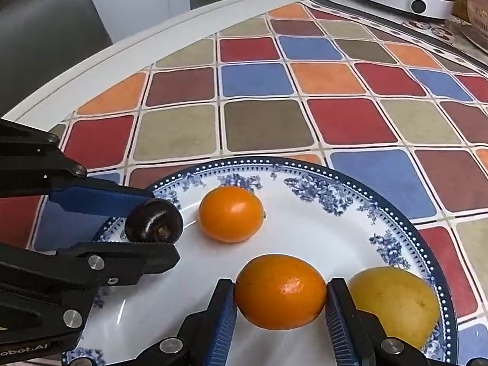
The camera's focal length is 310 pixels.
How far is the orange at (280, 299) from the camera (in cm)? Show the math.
Actual size ≈ 2.9 cm
Edges: (279, 331), (283, 254)
Size in pixels = √((283 - 279)² + (331 - 254)²) = 77 px
Depth = focal length × actual size / size in pixels = 310 × 2.9 / 77 = 11.7 cm
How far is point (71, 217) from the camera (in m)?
0.187
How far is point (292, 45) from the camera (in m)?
0.351
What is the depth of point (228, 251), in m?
0.177
